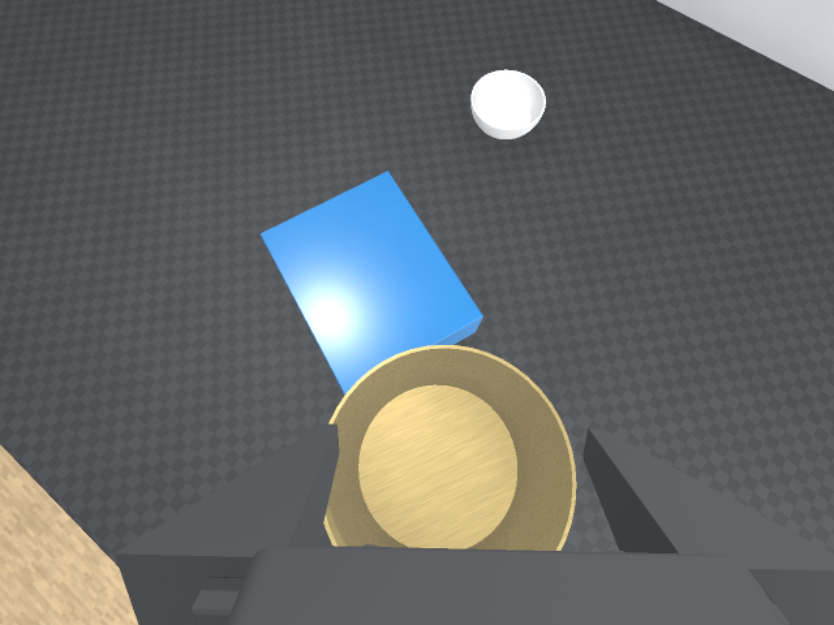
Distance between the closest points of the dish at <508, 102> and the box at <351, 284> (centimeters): 12.3
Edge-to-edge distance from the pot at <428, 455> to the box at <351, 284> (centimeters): 0.9
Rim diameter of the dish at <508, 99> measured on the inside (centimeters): 7.5
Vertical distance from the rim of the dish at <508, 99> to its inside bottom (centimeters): 2.4
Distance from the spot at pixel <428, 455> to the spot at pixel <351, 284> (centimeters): 16.1
